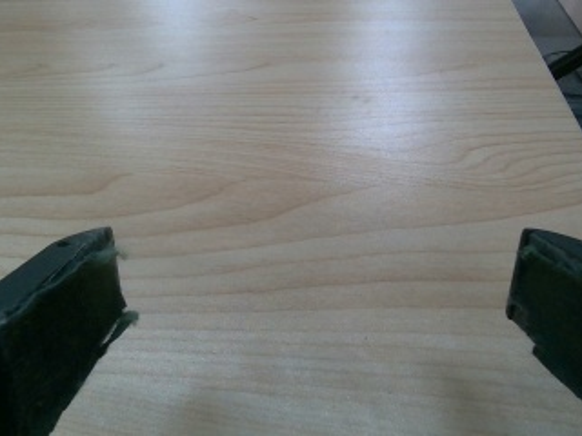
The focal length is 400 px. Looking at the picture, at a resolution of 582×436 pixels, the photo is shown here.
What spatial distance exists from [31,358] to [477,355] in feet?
0.361

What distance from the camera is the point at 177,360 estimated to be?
0.119m

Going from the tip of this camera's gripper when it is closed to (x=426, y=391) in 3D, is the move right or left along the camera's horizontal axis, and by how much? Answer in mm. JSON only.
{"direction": "right", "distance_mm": 31}

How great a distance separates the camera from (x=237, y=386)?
0.113 m

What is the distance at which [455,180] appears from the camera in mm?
160

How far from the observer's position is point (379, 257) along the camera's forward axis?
0.139m

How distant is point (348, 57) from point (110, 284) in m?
0.196

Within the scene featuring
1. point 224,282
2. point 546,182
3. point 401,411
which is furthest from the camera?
point 546,182

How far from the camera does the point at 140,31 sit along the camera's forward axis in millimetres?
273

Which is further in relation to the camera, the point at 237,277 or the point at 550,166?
the point at 550,166

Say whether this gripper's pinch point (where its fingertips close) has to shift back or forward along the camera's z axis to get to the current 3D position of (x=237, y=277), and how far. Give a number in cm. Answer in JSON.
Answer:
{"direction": "forward", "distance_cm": 2.4}

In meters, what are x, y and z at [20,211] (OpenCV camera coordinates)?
(-0.115, -0.003, 0.164)

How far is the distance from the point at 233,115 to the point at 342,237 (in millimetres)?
93

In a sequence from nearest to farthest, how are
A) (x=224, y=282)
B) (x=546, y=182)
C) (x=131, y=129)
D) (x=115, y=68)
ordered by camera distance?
1. (x=224, y=282)
2. (x=546, y=182)
3. (x=131, y=129)
4. (x=115, y=68)

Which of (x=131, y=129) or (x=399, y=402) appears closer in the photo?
(x=399, y=402)

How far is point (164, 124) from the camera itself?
0.651 ft

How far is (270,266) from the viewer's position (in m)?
0.139

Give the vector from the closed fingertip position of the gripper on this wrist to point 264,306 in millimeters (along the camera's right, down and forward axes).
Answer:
(-15, 22, 16)

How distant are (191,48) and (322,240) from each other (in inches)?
6.91

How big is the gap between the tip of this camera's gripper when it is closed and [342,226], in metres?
0.038

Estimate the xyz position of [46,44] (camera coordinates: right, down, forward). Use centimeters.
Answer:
(-17.2, -12.2, 27.1)

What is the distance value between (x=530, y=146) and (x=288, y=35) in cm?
15.9

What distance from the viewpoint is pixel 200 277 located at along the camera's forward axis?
13.7 centimetres

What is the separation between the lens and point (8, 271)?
0.470ft

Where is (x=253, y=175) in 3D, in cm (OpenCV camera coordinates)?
(-1.6, -1.8, 17.0)

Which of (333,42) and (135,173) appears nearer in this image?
(135,173)

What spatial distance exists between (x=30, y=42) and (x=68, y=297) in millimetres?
288
